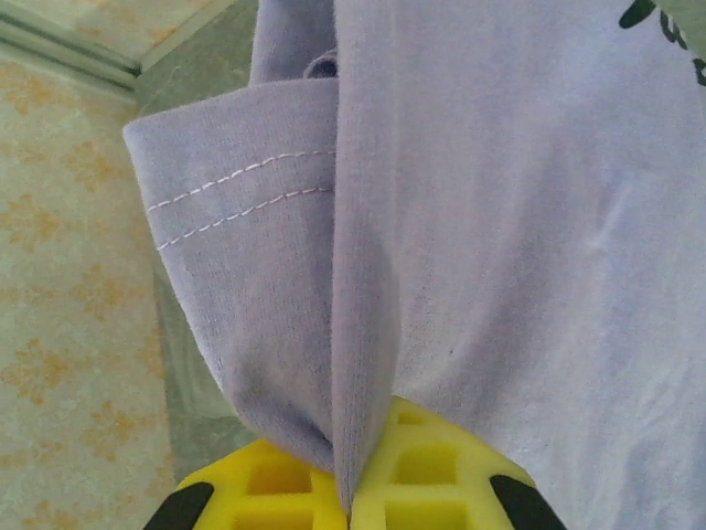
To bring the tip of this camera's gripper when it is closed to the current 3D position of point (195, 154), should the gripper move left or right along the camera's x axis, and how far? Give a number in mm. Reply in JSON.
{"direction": "left", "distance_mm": 31}

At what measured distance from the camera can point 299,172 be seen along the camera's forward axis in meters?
0.082

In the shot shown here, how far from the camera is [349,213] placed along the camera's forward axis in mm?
68

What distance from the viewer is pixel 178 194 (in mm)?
85

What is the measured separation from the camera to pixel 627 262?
8.05 inches

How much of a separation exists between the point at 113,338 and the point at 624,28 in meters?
0.500

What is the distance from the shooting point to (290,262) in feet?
0.258

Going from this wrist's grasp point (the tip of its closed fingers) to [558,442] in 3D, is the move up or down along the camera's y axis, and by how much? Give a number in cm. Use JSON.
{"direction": "down", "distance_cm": 5.0}

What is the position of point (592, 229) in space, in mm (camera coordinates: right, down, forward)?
(120, -18, 211)

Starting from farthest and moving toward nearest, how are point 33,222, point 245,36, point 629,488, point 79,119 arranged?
1. point 79,119
2. point 33,222
3. point 245,36
4. point 629,488

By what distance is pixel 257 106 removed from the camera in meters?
0.085

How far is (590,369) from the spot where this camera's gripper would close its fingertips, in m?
0.161

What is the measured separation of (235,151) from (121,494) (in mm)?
479

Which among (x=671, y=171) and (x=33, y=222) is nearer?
(x=671, y=171)

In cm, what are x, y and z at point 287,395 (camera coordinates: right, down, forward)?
(-1.0, 2.2, 7.4)

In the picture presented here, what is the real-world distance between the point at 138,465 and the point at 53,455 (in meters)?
0.086

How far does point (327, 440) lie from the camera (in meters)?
0.076

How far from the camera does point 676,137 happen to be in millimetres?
203

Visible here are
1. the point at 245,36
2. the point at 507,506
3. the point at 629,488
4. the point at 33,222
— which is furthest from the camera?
the point at 33,222

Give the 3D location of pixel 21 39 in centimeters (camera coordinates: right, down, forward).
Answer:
(-32.4, -22.5, 42.7)

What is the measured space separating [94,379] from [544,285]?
1.414ft

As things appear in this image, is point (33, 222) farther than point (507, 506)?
Yes

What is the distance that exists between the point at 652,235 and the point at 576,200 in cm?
3.7

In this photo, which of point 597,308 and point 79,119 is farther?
point 79,119

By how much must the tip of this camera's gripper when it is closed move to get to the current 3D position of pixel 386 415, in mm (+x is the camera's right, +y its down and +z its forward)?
(6, -7, -12)

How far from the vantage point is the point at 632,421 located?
20.2cm
